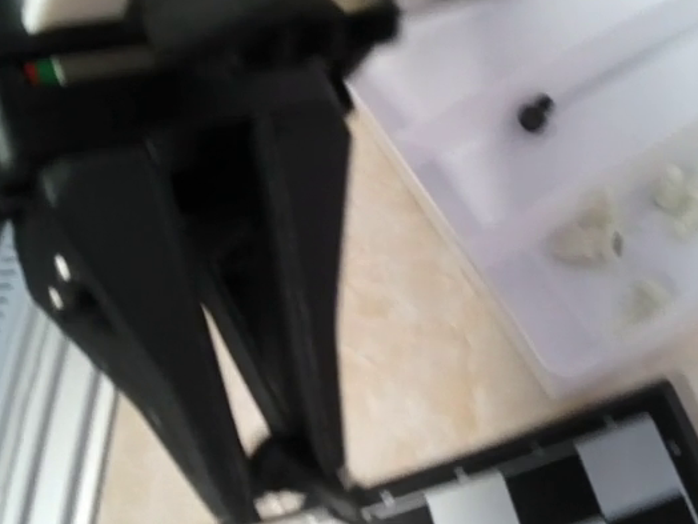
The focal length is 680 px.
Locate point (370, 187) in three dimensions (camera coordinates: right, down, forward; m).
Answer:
(0.012, -0.042, 0.383)

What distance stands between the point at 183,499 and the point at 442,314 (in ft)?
0.506

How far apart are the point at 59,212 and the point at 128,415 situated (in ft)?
0.872

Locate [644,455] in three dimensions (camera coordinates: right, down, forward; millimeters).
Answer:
(116, 75, 249)

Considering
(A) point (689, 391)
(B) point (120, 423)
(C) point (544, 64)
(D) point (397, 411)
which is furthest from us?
(C) point (544, 64)

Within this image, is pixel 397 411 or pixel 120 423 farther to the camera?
pixel 120 423

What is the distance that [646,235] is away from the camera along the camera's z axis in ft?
1.031

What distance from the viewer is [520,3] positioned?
1.413 feet

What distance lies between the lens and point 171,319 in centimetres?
11.7

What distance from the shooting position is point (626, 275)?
1.006ft

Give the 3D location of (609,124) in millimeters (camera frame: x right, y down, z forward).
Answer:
(143, -75, 357)

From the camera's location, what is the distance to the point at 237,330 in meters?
0.157

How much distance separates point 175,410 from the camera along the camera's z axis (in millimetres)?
123

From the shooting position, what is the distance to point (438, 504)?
0.862ft

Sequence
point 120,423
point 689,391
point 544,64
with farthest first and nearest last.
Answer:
1. point 544,64
2. point 120,423
3. point 689,391

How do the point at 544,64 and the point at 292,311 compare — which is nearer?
the point at 292,311

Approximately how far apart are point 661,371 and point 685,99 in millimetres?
163

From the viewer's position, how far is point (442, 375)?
0.310m

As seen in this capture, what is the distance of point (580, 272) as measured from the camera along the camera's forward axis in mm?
315

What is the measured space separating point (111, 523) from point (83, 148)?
0.869 ft

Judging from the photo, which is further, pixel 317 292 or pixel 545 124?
pixel 545 124

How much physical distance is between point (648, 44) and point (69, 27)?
0.363 m

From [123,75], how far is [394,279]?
0.242 meters
